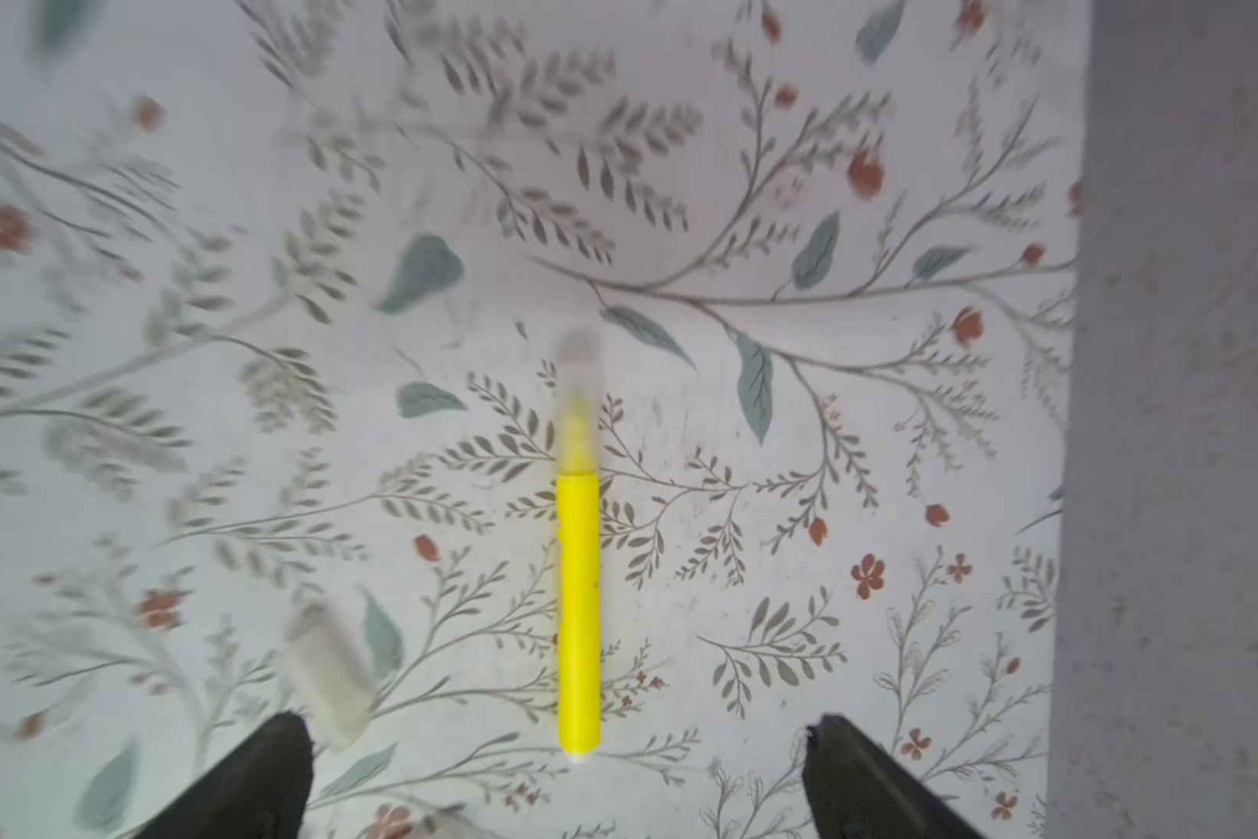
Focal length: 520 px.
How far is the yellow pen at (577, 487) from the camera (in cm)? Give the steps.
True size ≈ 14.4 cm
Endpoints: (576, 332), (579, 756)
Size in pixels = √((579 - 576)² + (756 - 332)²) = 424 px
Distance from the camera = focal length × true size / size in pixels = 520 × 14.4 / 424 = 17.7 cm
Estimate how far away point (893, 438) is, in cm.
21.3
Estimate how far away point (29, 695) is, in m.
0.162
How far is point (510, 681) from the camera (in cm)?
19.2
